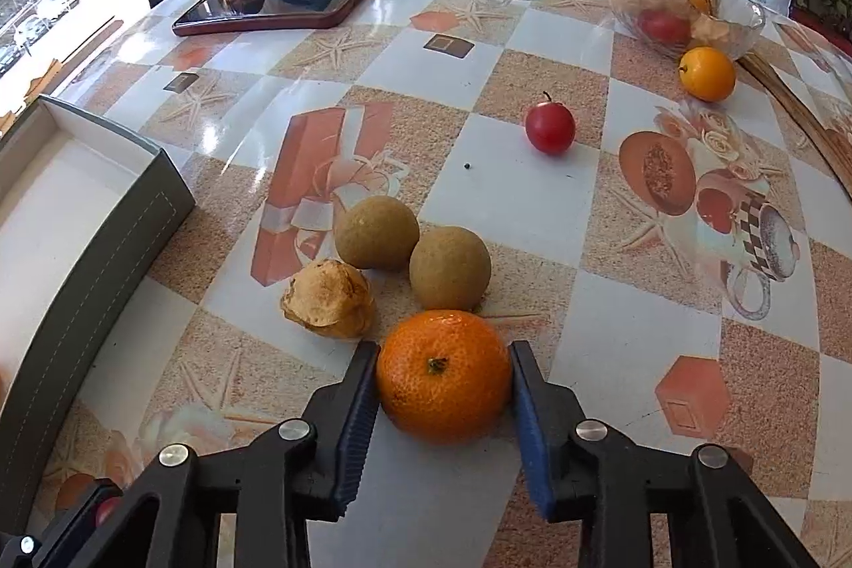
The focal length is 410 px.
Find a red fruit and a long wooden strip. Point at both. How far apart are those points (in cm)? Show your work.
Red fruit: at (547, 121), depth: about 16.1 cm
Long wooden strip: at (755, 64), depth: about 22.4 cm
Offset in the image plane: about 21.5 cm
Depth offset = 22.4 - 16.1 = 6.3 cm
Distance = sqrt(offset in the image plane^2 + depth offset^2) = sqrt(21.5^2 + 6.3^2) = 22.4 cm
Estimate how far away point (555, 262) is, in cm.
14.5
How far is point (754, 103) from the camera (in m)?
0.207
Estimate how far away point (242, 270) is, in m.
0.143
